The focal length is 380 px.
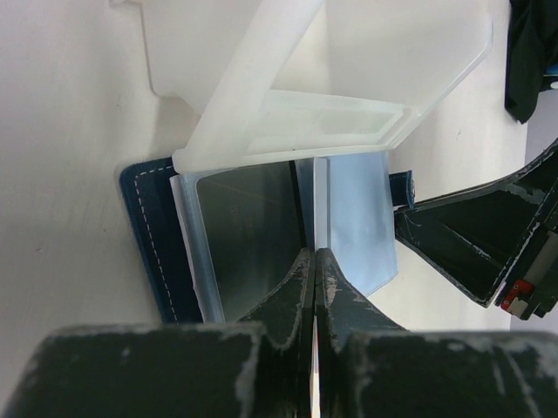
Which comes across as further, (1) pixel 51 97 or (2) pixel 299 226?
(2) pixel 299 226

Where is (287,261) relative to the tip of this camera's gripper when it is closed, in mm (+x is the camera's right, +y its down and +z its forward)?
(-11, 4, 18)

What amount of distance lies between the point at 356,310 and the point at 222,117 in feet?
0.176

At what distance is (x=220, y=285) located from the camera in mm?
139

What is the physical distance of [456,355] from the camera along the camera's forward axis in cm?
3.0

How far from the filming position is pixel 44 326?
0.356ft

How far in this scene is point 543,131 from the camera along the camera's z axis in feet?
2.254

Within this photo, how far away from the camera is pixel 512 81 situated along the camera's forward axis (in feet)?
1.628

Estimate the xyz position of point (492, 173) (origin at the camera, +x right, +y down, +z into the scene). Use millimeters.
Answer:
(273, -45, 454)

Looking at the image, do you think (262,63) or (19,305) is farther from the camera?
(19,305)

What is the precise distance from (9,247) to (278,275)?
92 millimetres

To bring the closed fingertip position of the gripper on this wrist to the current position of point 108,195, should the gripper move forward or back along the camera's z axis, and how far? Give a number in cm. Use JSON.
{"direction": "back", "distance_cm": 2.9}

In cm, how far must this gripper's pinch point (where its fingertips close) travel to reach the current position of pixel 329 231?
3.7

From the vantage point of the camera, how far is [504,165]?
50.1cm

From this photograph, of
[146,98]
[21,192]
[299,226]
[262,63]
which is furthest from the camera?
[299,226]

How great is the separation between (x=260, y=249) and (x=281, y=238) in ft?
0.042

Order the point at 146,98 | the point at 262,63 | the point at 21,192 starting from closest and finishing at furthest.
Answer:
the point at 262,63, the point at 21,192, the point at 146,98

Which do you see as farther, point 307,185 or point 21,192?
point 307,185

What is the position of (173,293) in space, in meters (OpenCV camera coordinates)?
(-0.035, 0.029, 0.133)

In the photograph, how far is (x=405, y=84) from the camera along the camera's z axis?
156 millimetres

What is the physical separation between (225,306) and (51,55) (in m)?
0.094

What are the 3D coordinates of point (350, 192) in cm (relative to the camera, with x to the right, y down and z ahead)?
(3.8, -0.9, 19.3)

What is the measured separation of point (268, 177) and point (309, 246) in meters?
0.041

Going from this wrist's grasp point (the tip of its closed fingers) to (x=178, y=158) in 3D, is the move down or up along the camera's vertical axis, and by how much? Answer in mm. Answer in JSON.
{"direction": "up", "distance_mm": 32}

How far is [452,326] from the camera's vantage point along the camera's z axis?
36.5cm

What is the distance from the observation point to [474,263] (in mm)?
192

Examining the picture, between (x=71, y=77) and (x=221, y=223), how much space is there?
63mm
